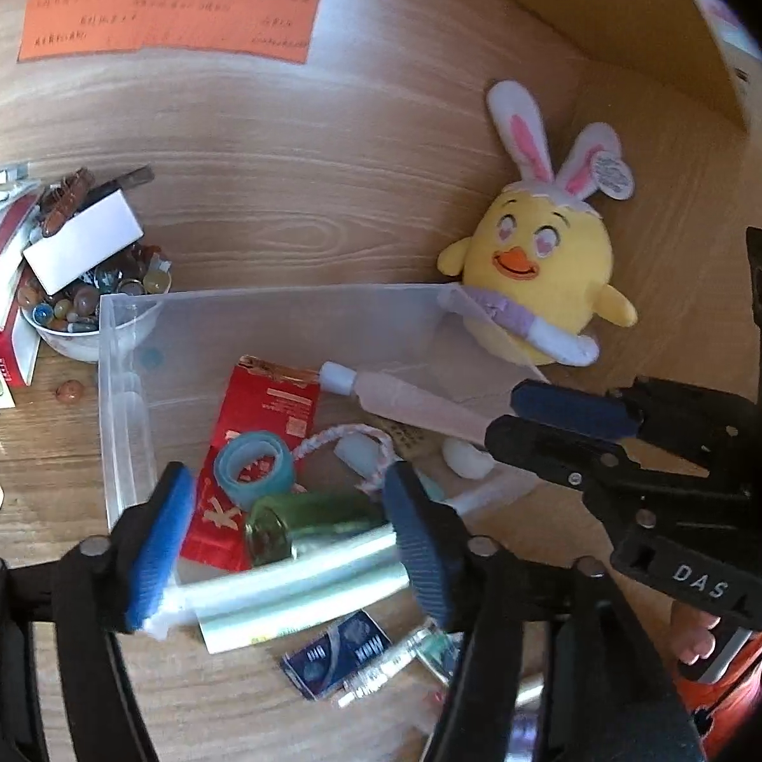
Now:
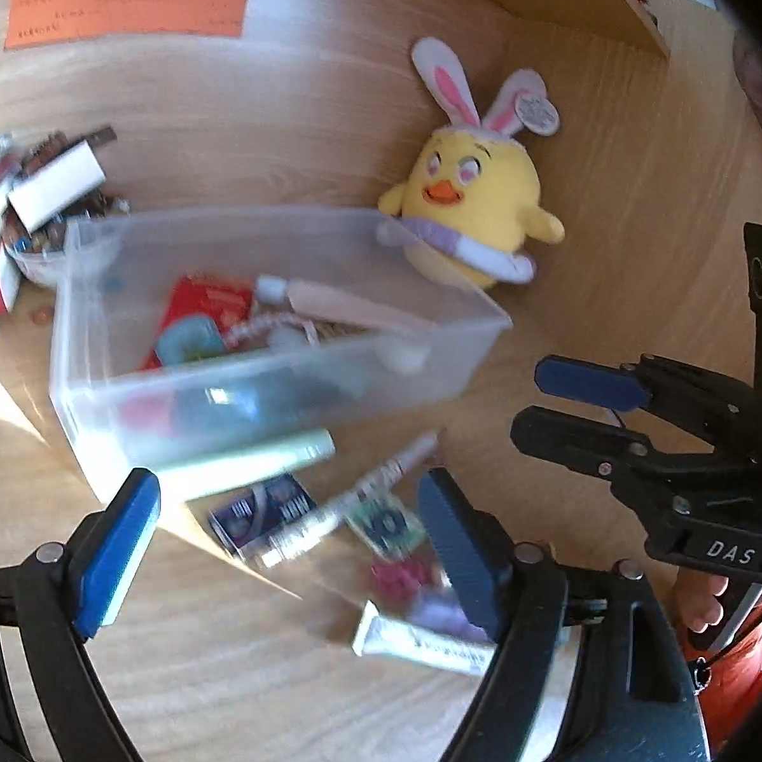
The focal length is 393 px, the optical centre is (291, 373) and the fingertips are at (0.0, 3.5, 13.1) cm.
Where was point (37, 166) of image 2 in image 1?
[59, 221]
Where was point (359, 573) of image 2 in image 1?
[424, 700]
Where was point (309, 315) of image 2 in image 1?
[380, 416]
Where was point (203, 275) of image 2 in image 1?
[260, 362]
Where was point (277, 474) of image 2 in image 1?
[350, 611]
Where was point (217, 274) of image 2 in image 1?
[276, 361]
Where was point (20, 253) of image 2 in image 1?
[41, 324]
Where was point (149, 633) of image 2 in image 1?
out of view
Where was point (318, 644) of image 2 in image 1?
out of view
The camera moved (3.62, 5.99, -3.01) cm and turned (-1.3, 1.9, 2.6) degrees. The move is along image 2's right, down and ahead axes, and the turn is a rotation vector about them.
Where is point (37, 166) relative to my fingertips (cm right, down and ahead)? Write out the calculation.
Same point in image 1: (59, 221)
Lens distortion: too large to triangulate
Depth ≈ 19.9 cm
Right of the camera ≈ -17.3 cm
Down from the camera ≈ -14.1 cm
Offset = (right, down, depth) − fingertips = (-17.3, -14.1, 19.9) − (0.0, 3.5, 13.1) = (-17.3, -17.6, 6.8) cm
Is that point where the fingertips would close? no
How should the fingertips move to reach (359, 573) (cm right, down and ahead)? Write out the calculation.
Same point in image 1: (424, 700)
Lens distortion: too large to triangulate
Depth ≈ 17.2 cm
Right of the camera ≈ 3.3 cm
Down from the camera ≈ 9.8 cm
Offset = (right, down, depth) − fingertips = (3.3, 9.8, 17.2) − (0.0, 3.5, 13.1) = (3.3, 6.3, 4.1) cm
Is that point where the fingertips would close? no
